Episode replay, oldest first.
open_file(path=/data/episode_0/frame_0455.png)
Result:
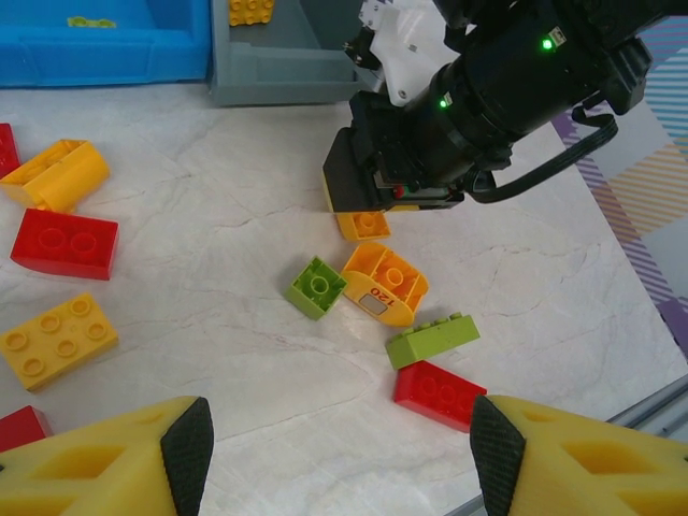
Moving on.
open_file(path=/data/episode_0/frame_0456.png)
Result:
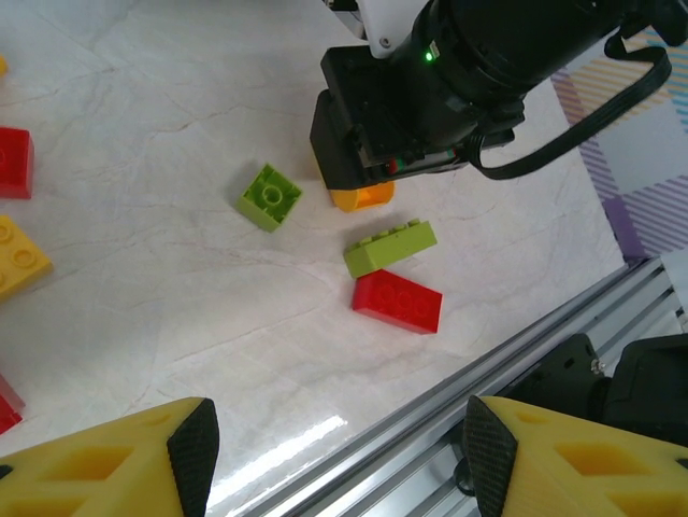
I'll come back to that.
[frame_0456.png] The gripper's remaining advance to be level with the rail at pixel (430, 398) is 7.0 in.
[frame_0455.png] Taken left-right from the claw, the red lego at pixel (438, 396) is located 2.8 in right.
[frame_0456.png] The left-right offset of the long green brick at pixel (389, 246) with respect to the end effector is 1.4 in right.
